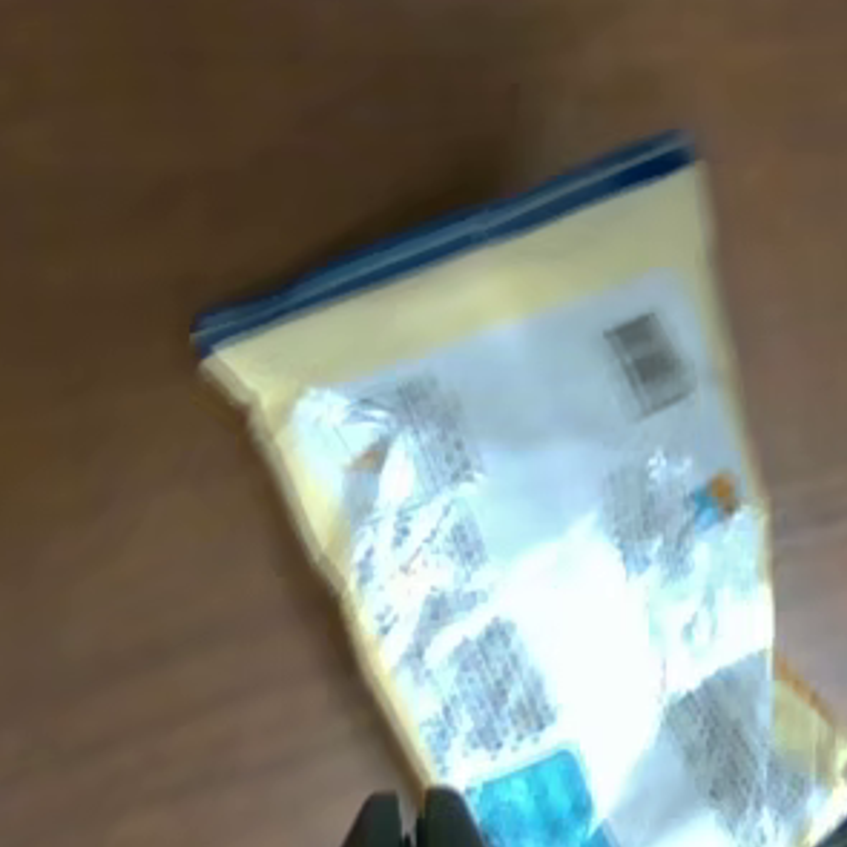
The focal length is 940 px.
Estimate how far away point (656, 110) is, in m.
0.300
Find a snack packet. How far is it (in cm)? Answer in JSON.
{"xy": [480, 377], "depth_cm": 23.1}
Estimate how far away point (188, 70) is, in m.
0.236
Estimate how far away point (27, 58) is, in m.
0.219
